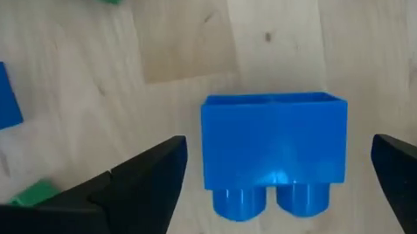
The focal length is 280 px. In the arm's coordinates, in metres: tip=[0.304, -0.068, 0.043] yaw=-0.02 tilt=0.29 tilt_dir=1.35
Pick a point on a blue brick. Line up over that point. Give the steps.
Blue brick: at (274, 154)
Where the gripper would land: (277, 143)
Gap right in the image ≈ -0.001 m
Gap up in the image ≈ -0.004 m
Image right, in the arm's axes = (cos(yaw), sin(yaw)) = (cos(-0.02), sin(-0.02)) = (1.000, -0.020)
Image up, in the arm's axes = (-sin(yaw), cos(yaw)) = (0.020, 1.000)
Move = gap right × image right + gap up × image up = -0.001 × (1.000, -0.020) + (-0.004) × (0.020, 1.000) = (-0.001, -0.004) m
New position = tip + move = (0.304, -0.068) + (-0.001, -0.004) = (0.303, -0.072) m
Distance to move = √((-0.001)² + (-0.004)²) = 0.004 m
Lined up to begin with (within 0.02 m)? 0.004 < 0.02, so yes
